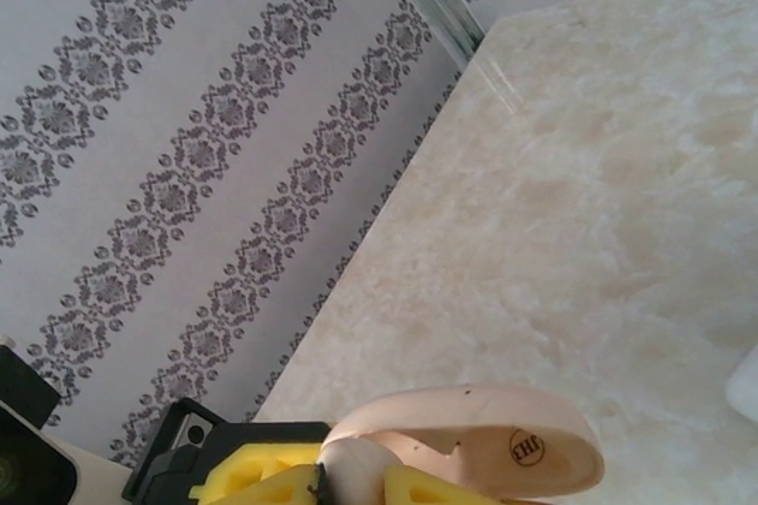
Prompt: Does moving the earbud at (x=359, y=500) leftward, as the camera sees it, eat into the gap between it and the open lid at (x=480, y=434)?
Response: no

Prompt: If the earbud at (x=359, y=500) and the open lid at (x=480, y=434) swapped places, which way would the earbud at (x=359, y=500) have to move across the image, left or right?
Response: right

